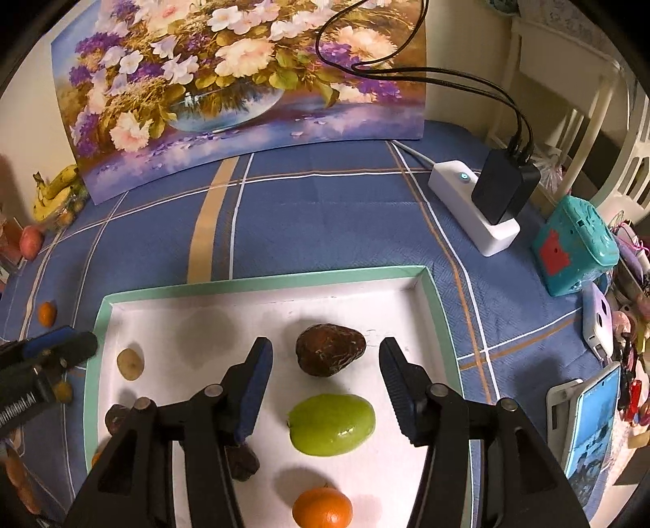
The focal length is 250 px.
Rebuilding this photo as paper cutout layers, should the flower painting seen at 243,81 be placed behind the green fruit seen at 331,424? Yes
Which would a vertical shutter slit moving right-to-left across the frame expose first, the white power strip seen at 471,203 or the flower painting seen at 243,81? The white power strip
If you cut the photo in half but wanted to keep the white power strip seen at 471,203, which half would you keep, left or right? Right
If the small tan fruit seen at 130,363 is dragged toward the green fruit seen at 331,424, which side of the small tan fruit seen at 130,363 trails, right or left? Left
When rendering a z-buffer whose values increase with distance from the camera, which has the larger value, the green fruit seen at 331,424 or the white power strip seen at 471,203? The white power strip
Which would survive longer if the image were gradually cropped from the left: the dark wrinkled fruit seen at 330,353 or the small tan fruit seen at 130,363? The dark wrinkled fruit
